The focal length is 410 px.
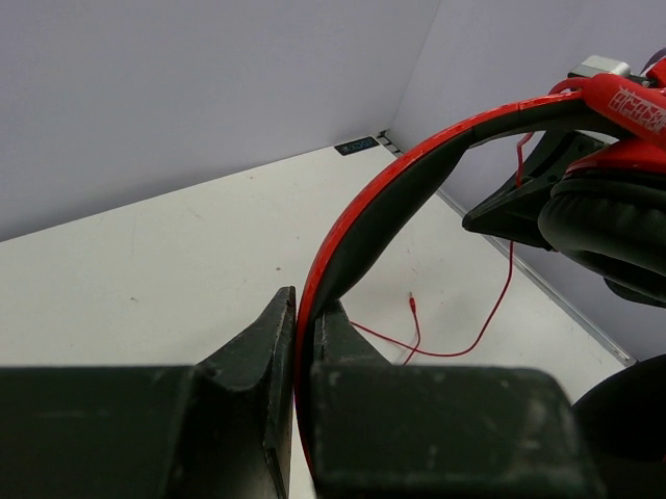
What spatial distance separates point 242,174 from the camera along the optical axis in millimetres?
744

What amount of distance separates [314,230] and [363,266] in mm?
575

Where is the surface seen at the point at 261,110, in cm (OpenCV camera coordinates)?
(-10.7, -24.0, 68.5)

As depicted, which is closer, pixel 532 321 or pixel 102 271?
pixel 102 271

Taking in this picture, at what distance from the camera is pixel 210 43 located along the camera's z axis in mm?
547

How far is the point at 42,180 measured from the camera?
1.786ft

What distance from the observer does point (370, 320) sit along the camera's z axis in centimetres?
60.8

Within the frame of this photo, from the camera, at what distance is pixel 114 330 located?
51.6cm

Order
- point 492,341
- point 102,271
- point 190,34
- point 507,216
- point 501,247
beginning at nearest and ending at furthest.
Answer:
point 507,216 → point 190,34 → point 102,271 → point 492,341 → point 501,247

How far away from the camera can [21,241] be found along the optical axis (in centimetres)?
56.2

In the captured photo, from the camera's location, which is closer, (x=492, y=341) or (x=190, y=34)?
(x=190, y=34)

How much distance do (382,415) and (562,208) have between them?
0.421 feet

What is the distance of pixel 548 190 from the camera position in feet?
1.143

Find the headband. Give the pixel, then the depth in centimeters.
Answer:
[385,199], 11.9 centimeters

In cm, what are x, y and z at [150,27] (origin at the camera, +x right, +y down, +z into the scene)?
(-21.1, -27.3, 48.7)

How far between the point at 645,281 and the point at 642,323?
2.248 ft

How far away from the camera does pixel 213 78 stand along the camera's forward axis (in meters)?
0.587

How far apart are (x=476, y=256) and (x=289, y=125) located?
41.7cm
